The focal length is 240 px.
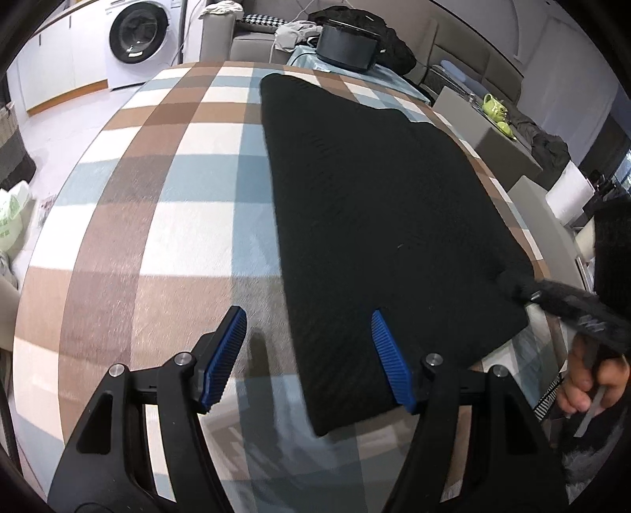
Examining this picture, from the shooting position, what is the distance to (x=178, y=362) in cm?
7.0

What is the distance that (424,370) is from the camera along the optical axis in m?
0.071

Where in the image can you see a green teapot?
(494,106)

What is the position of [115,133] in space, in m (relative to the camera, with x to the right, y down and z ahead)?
(-0.257, -0.155, 0.220)

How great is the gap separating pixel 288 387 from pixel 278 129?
0.258m

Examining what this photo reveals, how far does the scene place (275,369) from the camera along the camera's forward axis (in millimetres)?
140

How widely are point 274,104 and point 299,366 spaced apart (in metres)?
0.310

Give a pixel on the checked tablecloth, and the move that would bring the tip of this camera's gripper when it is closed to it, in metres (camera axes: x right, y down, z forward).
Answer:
[157,205], offset (-0.132, -0.073, 0.052)

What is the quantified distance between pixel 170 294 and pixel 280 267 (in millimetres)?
84

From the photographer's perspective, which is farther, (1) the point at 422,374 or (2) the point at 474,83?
(2) the point at 474,83

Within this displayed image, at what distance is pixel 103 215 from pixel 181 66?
0.453 m

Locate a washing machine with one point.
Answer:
(138, 35)

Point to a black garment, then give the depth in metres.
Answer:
[375, 205], 0.231 metres

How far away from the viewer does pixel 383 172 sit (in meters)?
0.264

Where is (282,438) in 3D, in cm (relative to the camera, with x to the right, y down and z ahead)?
(-1.5, 11.7, 11.6)

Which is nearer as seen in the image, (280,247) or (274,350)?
(274,350)

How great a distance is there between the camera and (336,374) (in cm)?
14.0

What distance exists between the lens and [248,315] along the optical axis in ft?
0.512

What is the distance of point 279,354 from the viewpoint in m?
0.146

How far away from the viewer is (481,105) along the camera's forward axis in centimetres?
79.0

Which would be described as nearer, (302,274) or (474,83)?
(302,274)

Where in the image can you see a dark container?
(347, 47)
